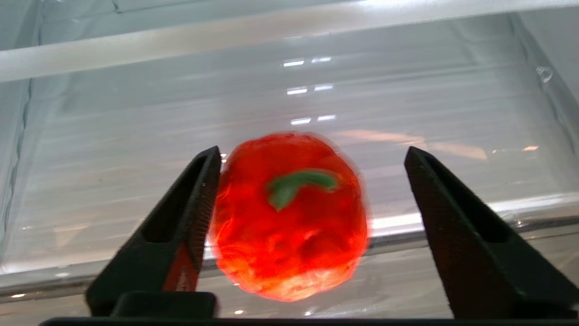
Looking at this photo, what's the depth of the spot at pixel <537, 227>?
about 21.7 cm
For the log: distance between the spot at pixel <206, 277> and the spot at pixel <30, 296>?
about 12.6 cm
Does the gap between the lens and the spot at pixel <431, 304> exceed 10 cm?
yes
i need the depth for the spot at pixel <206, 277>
about 21.8 cm
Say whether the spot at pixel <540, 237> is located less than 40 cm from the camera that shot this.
yes
